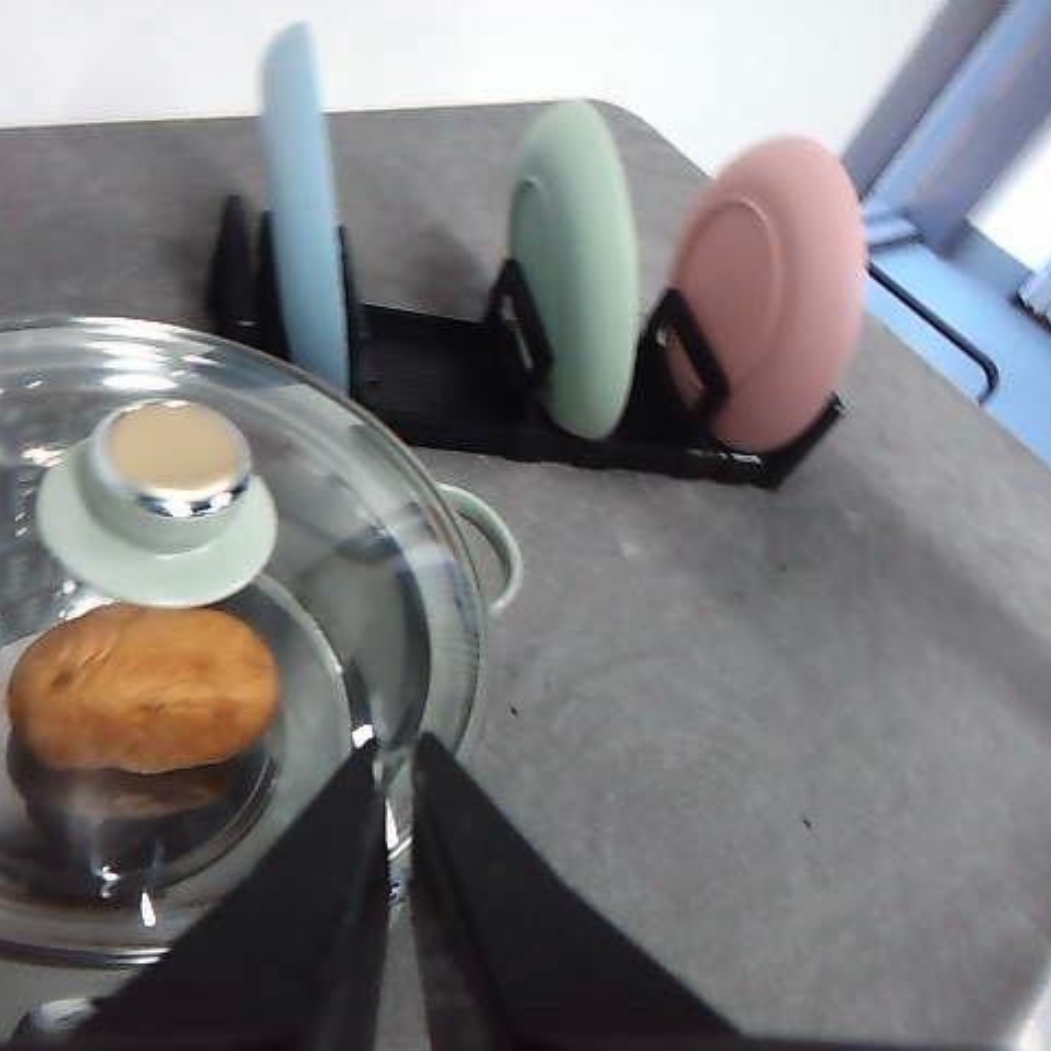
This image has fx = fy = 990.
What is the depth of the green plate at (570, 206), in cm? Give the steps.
Physical span ~ 19.4 cm
Edges: (566, 104), (582, 436)
Span in the image = sqrt((582 - 566)**2 + (436 - 104)**2) = 332 px
Distance = focal length * physical span / span in the image = 990 * 19.4 / 332 = 57.8 cm
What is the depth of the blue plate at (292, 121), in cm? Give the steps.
Physical span ~ 3.2 cm
Edges: (271, 214), (337, 207)
Span in the image = sqrt((337 - 271)**2 + (214 - 207)**2) = 66 px
Distance = focal length * physical span / span in the image = 990 * 3.2 / 66 = 48.0 cm
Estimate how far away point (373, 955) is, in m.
0.10
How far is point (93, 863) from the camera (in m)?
0.37
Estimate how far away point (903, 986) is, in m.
0.48
